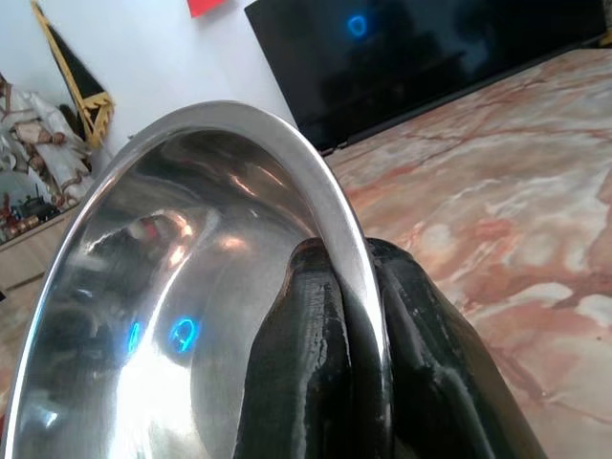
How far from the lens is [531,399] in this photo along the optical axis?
0.20 meters

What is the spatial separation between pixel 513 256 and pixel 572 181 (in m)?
0.12

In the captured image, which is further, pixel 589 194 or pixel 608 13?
pixel 608 13

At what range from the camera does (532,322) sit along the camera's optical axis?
0.24 m

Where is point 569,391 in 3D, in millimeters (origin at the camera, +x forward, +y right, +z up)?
(196, 135, -84)

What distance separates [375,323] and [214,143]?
84 millimetres

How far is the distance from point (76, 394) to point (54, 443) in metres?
0.02

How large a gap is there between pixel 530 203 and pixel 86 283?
0.37 metres

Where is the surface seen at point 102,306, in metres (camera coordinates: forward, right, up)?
(0.179, -0.094, -0.037)

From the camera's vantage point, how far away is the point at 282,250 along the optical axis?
13.4 centimetres

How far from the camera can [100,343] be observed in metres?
0.18

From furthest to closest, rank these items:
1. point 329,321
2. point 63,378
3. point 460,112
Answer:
point 460,112
point 63,378
point 329,321

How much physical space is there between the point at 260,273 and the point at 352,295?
77 mm

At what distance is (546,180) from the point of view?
0.38 metres

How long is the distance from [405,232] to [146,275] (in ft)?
1.01

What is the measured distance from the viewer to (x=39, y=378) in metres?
0.17

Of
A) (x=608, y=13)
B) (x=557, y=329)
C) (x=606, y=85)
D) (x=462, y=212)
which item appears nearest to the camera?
(x=557, y=329)

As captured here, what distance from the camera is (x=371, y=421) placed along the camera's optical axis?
6.1 cm

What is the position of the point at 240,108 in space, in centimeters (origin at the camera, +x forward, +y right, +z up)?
(11.0, -1.8, 3.4)

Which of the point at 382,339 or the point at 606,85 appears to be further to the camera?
the point at 606,85

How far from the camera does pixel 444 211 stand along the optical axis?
16.75 inches

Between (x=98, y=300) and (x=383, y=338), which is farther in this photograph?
(x=98, y=300)

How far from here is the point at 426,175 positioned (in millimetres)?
549
